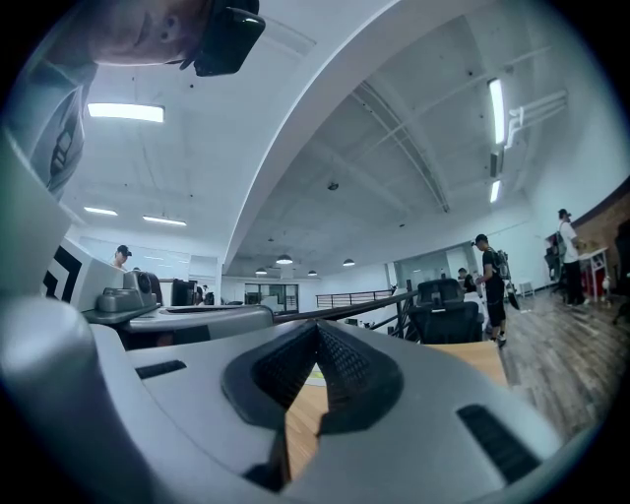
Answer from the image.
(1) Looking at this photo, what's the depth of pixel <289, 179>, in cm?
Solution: ~317 cm.
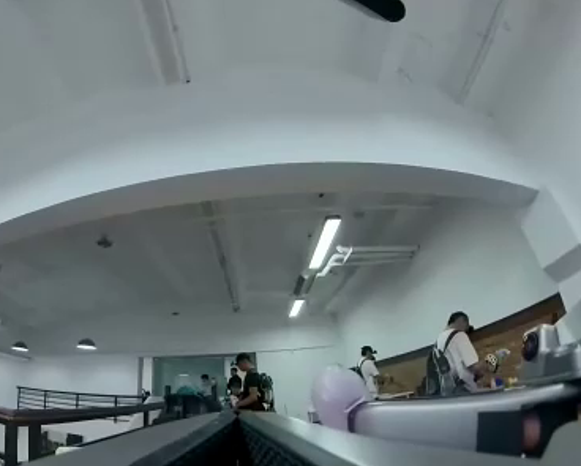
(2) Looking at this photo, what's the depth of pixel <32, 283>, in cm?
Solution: ~336 cm.
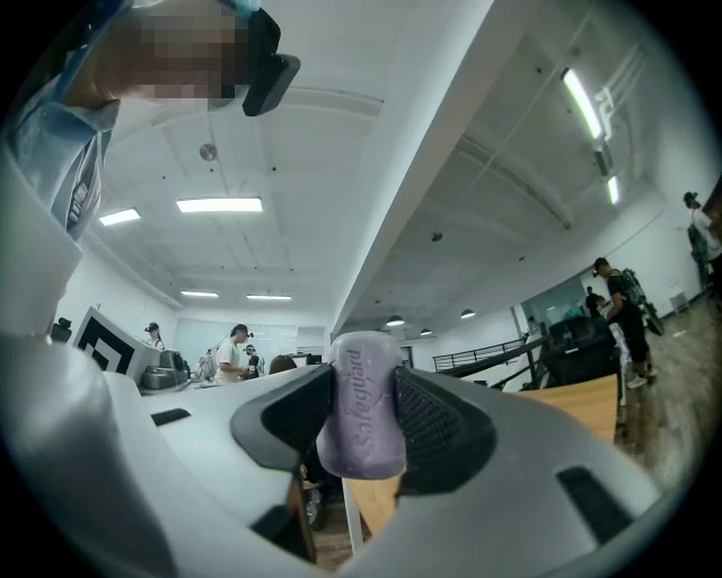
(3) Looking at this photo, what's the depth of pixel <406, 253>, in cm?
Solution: ~414 cm.
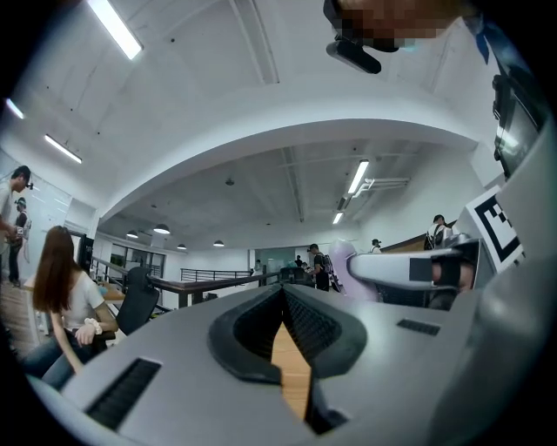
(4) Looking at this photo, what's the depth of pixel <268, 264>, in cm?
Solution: ~615 cm.
